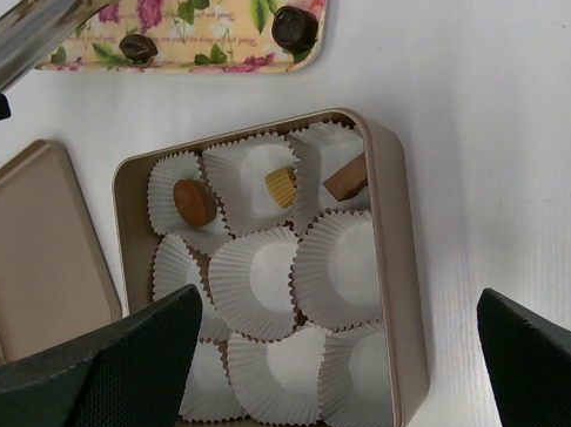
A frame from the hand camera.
After spinning the image a half circle, would the lid at <27, 256> lie right or left of centre? right
Would the NumPy slice img[:, img.shape[1] // 2:] include the part of the tan box at <397, 314>? yes
In an upside-down mirrored copy of this picture, flipped only top to bottom, which half holds the part of the tan box at <397, 314>: right or left? right
